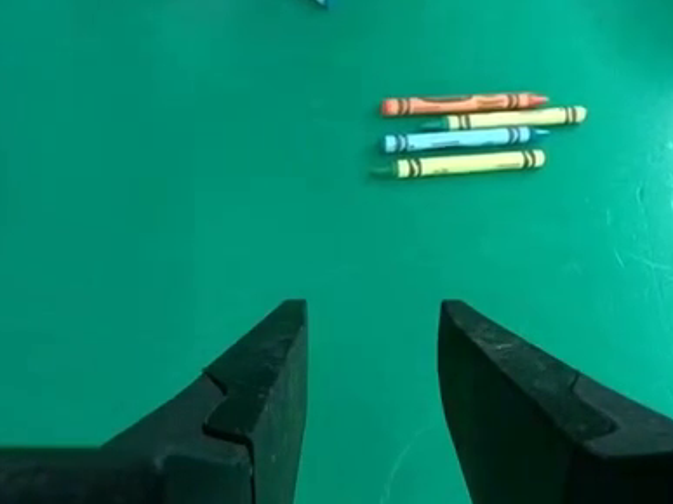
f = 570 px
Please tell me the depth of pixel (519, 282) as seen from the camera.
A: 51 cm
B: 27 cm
B

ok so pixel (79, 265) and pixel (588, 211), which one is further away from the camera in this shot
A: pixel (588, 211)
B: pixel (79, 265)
A

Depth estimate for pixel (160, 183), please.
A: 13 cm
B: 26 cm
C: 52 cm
B

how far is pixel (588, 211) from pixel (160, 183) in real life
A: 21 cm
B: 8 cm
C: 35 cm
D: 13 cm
A

